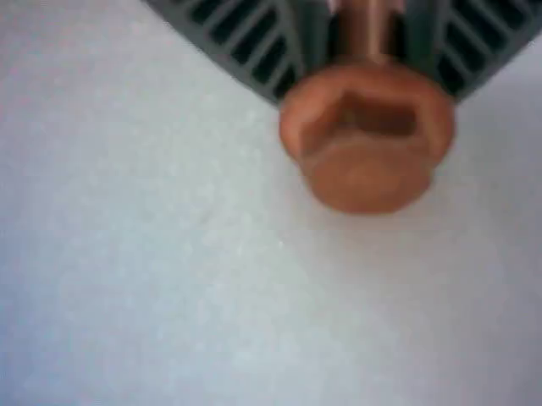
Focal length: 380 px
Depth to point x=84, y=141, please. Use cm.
14.1 cm.

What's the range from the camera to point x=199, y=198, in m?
0.154 m.

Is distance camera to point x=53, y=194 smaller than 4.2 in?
No.

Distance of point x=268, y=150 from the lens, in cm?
14.6 cm.

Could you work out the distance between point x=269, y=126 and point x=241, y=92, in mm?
16 mm.

